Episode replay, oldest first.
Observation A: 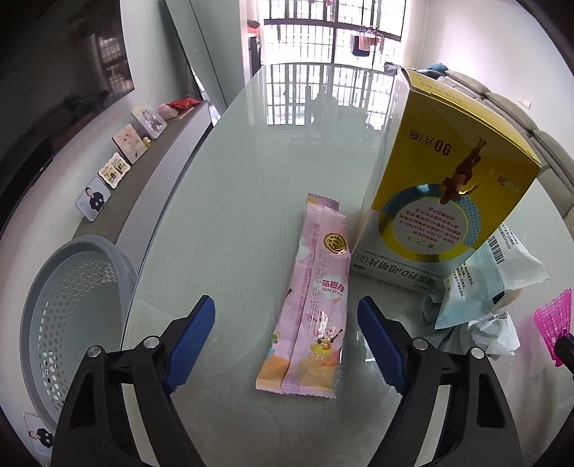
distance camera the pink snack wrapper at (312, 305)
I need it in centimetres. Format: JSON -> {"estimate_cm": 10.9}
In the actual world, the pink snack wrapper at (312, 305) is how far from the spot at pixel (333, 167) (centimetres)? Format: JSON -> {"estimate_cm": 15.4}
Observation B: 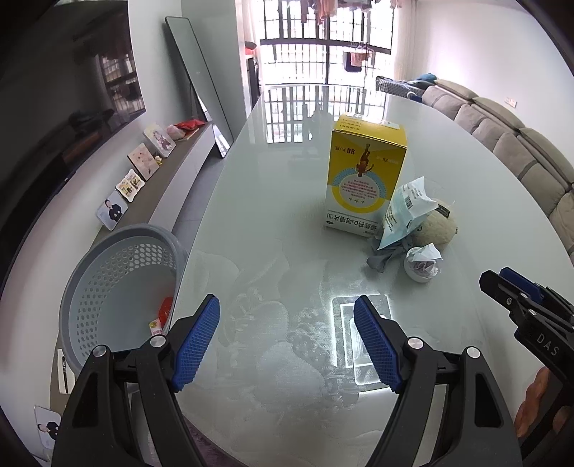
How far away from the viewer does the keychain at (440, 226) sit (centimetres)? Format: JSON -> {"estimate_cm": 19.4}
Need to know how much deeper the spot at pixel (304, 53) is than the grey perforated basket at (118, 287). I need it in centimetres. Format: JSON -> {"estimate_cm": 233.7}
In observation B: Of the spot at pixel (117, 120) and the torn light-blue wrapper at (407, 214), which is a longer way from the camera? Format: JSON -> {"estimate": "spot at pixel (117, 120)"}
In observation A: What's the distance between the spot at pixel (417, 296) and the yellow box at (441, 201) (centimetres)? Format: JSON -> {"estimate_cm": 8.4}
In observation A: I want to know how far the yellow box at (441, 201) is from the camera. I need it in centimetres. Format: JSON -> {"estimate_cm": 7.3}
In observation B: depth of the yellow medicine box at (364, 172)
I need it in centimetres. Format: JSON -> {"estimate_cm": 17.7}
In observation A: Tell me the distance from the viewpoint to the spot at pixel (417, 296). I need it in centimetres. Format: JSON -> {"estimate_cm": 13.0}
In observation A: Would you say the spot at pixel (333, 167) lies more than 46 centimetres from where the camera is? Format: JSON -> {"estimate": false}
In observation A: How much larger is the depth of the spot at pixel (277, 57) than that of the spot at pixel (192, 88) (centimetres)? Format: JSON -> {"estimate_cm": 125.0}
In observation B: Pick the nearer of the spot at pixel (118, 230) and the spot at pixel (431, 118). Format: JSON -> {"estimate": "spot at pixel (118, 230)"}
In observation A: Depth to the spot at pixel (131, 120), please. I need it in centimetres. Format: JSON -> {"estimate_cm": 88.2}
